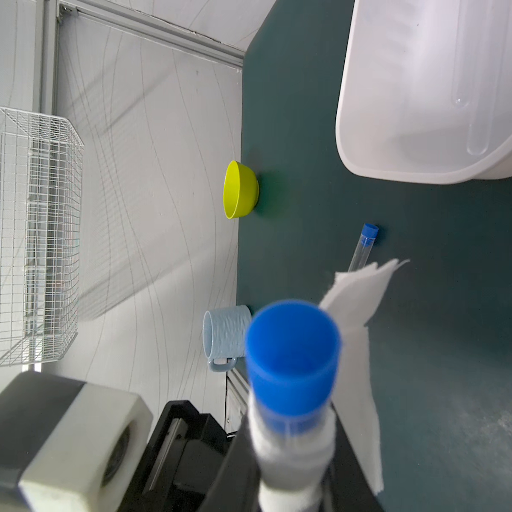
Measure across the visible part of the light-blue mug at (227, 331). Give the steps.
True size ≈ 14.0 cm
Endpoints: (227, 307), (227, 371)
Size in pixels = 371 - 307 = 64 px
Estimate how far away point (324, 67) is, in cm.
39.9
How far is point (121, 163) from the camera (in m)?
0.620
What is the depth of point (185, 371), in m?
0.679
